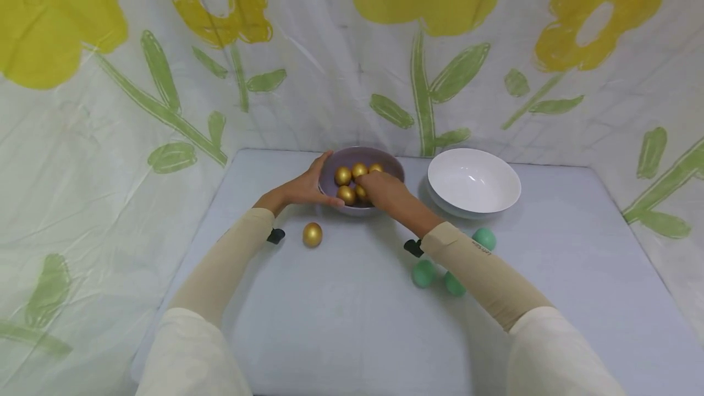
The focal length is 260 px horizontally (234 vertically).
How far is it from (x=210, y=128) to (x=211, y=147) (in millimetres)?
50

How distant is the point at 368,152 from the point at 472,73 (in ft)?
0.883

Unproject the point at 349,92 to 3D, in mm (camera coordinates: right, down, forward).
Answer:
(-14, -253, 561)

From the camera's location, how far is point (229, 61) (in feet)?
1.622

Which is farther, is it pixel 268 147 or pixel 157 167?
pixel 268 147

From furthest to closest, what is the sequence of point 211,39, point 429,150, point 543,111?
point 429,150 > point 543,111 > point 211,39

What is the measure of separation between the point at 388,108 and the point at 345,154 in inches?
6.13

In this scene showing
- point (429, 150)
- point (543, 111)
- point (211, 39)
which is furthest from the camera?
point (429, 150)

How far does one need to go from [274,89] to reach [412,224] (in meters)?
0.429

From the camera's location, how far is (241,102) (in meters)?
0.579

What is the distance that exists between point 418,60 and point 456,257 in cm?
39.1

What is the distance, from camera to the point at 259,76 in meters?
0.530

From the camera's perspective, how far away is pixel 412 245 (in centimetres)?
50.4

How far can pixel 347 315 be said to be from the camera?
0.502 metres

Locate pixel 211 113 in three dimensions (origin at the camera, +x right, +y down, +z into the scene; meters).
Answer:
(-0.333, -0.217, 0.599)

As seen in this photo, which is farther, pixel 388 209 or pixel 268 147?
pixel 268 147

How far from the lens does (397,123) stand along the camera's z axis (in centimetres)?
62.2

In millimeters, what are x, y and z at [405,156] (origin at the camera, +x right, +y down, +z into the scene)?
(139, -130, 728)

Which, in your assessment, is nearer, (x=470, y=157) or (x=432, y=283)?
(x=432, y=283)

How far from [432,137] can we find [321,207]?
33.8 centimetres

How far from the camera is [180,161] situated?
52.4cm

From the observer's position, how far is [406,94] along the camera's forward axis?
54.8 cm

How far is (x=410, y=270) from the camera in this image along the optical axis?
21.17 inches
